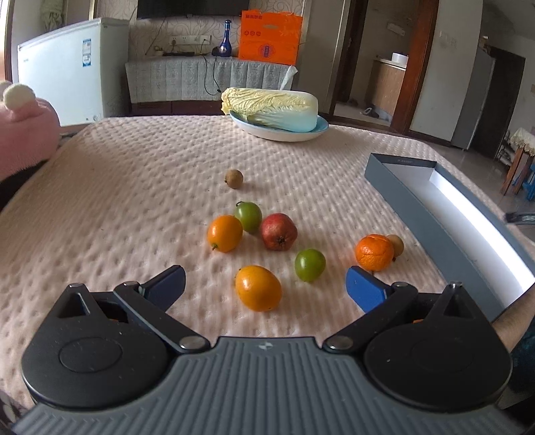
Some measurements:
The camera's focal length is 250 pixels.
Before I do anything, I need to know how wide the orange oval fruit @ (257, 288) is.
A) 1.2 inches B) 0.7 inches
A)
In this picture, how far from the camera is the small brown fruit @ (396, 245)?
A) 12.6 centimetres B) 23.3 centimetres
B)
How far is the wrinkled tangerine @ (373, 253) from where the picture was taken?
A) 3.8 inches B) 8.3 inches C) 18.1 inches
B)
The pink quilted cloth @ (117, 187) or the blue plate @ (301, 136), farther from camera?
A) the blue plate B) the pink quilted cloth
A)
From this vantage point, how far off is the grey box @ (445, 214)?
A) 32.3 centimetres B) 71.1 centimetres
A)
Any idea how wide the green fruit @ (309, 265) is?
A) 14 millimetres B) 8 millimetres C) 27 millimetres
C)
